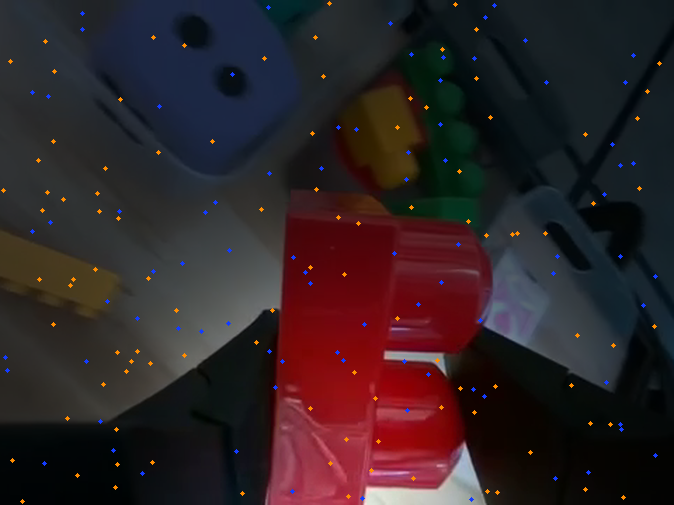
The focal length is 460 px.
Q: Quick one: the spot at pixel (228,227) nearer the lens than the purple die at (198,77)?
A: no
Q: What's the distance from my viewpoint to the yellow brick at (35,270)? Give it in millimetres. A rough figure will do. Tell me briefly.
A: Looks like 208 mm.
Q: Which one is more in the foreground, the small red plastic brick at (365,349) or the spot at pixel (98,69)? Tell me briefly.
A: The small red plastic brick at (365,349) is closer.
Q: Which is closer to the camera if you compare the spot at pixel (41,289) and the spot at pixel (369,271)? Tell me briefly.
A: The closer one is the spot at pixel (369,271).
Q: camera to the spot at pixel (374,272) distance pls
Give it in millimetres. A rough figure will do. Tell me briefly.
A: It's roughly 75 mm from the lens.
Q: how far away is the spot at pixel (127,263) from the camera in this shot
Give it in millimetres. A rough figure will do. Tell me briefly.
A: That's 257 mm.
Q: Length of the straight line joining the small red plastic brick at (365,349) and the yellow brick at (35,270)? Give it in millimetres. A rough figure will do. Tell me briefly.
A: Around 194 mm.
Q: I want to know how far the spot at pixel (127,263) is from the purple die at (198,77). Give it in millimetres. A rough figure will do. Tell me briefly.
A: About 115 mm, straight-line.
